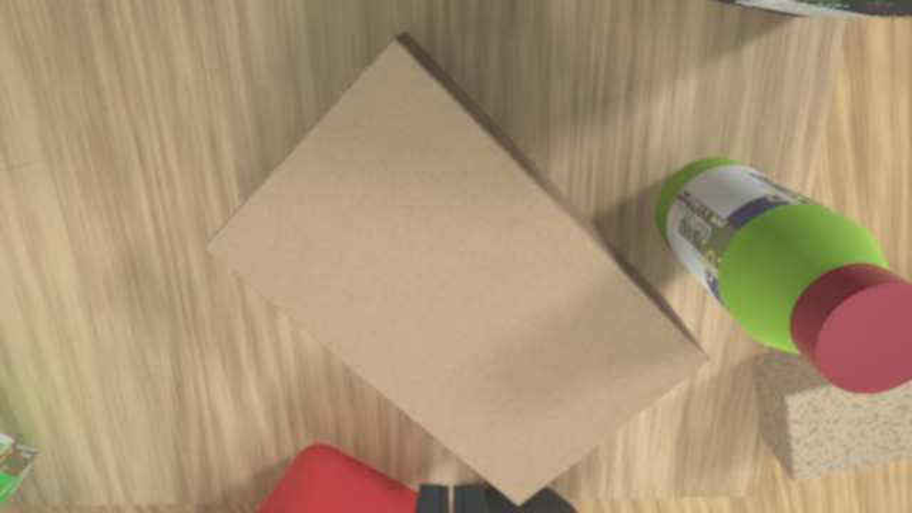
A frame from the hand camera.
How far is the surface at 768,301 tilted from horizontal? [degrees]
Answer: 69
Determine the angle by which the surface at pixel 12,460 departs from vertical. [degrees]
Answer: 0
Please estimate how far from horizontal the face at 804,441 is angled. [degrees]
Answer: 0
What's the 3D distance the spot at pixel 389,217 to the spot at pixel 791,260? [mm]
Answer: 117
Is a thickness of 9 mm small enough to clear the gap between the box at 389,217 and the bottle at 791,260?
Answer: Yep
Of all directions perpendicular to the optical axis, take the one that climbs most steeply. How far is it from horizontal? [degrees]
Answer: 21
